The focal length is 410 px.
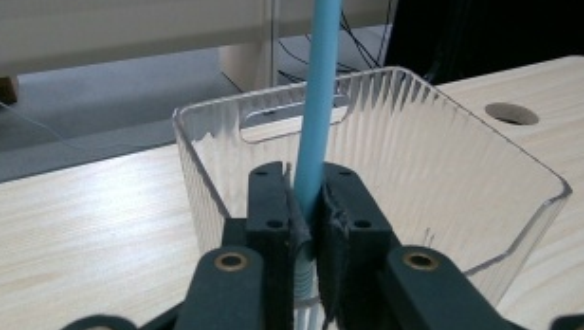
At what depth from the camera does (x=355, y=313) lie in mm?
81

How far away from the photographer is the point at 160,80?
6.983 feet

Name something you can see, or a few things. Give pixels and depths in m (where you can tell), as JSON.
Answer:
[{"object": "thin blue stick", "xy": [319, 101], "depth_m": 0.093}, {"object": "clear plastic box", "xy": [452, 158]}]

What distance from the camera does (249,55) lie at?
181.1 centimetres

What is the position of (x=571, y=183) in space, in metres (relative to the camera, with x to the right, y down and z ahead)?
(0.215, 0.014, 0.328)

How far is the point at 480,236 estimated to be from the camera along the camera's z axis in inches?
6.82

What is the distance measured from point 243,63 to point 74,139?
2.629 ft

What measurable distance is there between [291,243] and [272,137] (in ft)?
0.330

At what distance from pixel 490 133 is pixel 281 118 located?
8.1 cm

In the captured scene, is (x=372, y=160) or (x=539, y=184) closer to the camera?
(x=539, y=184)

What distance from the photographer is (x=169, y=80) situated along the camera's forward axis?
83.98 inches

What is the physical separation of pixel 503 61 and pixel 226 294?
1466 millimetres

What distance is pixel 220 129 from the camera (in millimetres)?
164

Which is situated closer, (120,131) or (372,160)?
(372,160)

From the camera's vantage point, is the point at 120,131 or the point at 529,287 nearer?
the point at 529,287

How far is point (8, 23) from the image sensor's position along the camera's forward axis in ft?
3.897

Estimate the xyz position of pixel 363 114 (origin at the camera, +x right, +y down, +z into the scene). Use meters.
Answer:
(0.033, -0.024, 0.196)

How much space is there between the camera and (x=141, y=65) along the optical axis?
7.491 feet
